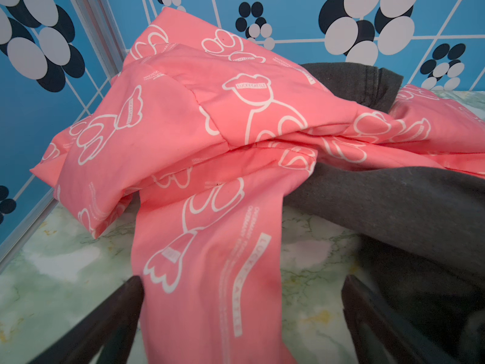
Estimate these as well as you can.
Camera frame question: should the TCP go up or down to point at the coral-pink garment at pixel (213,126)?

up

What offset, measured in the gripper's frame, separates the fingertips from the black garment at pixel (441,214)? Use cm.

11.5 cm to the right, 1.5 cm up and 2.9 cm forward

Test item: indicate whether the coral-pink garment at pixel (213,126) is located left or right of the gripper.

left

